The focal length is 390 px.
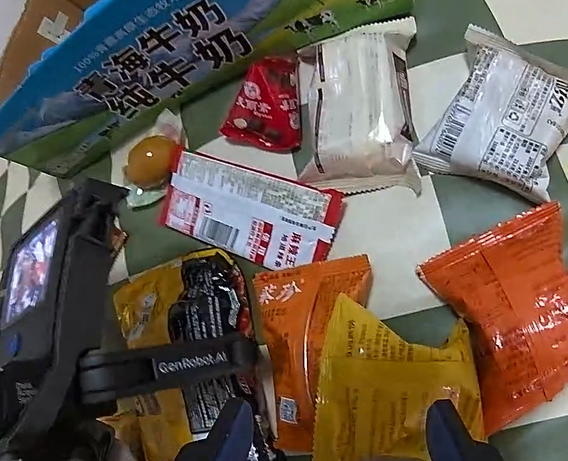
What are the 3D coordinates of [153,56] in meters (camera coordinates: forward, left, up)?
(0.233, 0.087, 0.117)

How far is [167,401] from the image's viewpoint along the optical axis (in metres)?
0.21

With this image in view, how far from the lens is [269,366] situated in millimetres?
199

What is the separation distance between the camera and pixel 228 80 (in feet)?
0.90

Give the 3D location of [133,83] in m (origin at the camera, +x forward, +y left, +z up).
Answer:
(0.251, 0.107, 0.107)

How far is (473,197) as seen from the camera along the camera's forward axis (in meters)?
0.18

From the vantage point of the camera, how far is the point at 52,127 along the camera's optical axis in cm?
26.8

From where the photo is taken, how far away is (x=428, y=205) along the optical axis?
19.5 centimetres

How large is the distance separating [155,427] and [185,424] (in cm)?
2.8

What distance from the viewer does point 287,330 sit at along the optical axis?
0.643ft

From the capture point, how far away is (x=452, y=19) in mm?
214

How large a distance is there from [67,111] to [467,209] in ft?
0.92

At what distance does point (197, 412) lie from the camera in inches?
7.74

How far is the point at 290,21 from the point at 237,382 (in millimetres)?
214

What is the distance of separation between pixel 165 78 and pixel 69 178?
160 mm

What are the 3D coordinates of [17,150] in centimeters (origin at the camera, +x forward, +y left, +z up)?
(27.8, 22.9, 8.0)

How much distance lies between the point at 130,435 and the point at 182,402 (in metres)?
0.05
